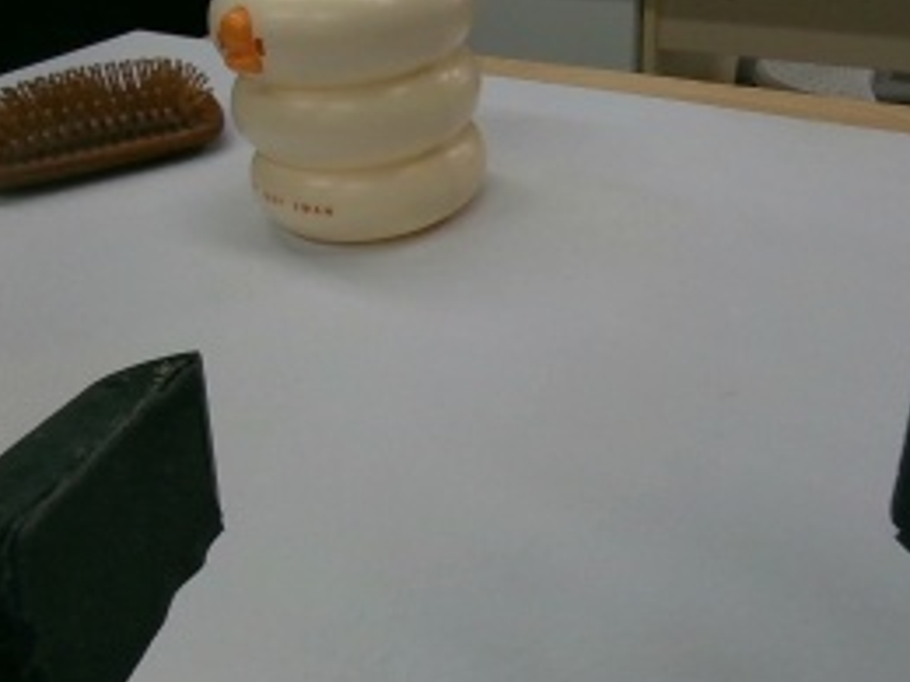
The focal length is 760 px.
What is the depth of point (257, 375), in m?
0.251
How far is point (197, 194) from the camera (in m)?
0.372
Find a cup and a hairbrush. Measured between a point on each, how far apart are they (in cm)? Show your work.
Cup: pixel (351, 89), depth ≈ 27.8 cm
Hairbrush: pixel (75, 117), depth ≈ 39.5 cm
Gap across the image ≈ 16.7 cm
Depth gap = 39.5 - 27.8 = 11.7 cm
Straight-line distance = √(gap across the image² + depth gap²) = √(16.7² + 11.7²) = 20.4 cm
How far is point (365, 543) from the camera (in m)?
0.192
